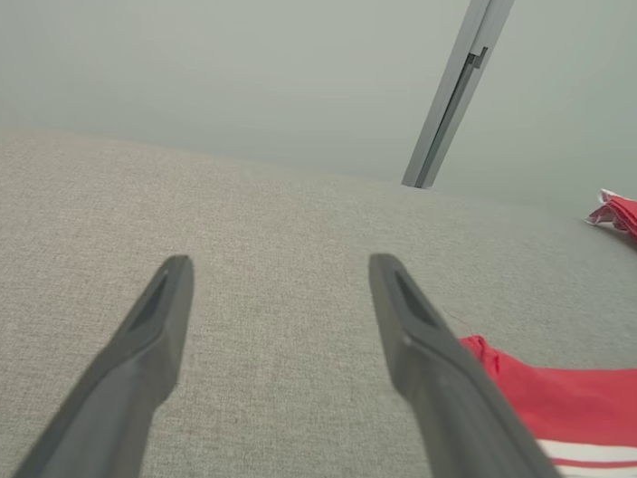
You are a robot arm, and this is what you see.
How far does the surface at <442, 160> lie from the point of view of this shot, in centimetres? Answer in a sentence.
The depth of the surface at <442, 160> is 84.4 centimetres.
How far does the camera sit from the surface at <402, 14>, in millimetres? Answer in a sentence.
Looking through the camera, the surface at <402, 14> is about 688 millimetres away.
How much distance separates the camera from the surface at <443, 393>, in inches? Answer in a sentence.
Measured from the camera, the surface at <443, 393> is 2.8 inches away.
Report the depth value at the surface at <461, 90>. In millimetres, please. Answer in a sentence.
The surface at <461, 90> sits 778 millimetres from the camera.
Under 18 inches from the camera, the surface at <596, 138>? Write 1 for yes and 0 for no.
0
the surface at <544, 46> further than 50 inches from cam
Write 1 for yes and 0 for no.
0
